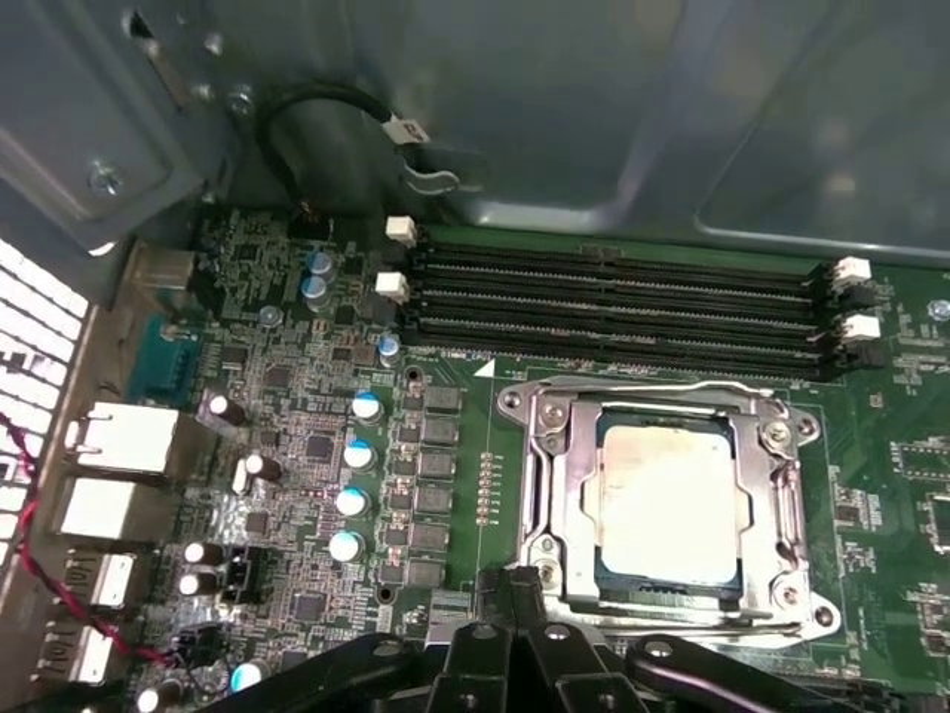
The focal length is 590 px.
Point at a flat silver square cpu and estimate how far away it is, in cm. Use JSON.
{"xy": [668, 504], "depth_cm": 17.2}
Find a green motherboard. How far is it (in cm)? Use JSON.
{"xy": [891, 431], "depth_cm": 18.9}
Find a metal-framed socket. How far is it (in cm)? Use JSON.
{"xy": [545, 447], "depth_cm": 18.0}
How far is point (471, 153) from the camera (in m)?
0.18
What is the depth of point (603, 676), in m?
0.09
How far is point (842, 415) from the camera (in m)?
0.19
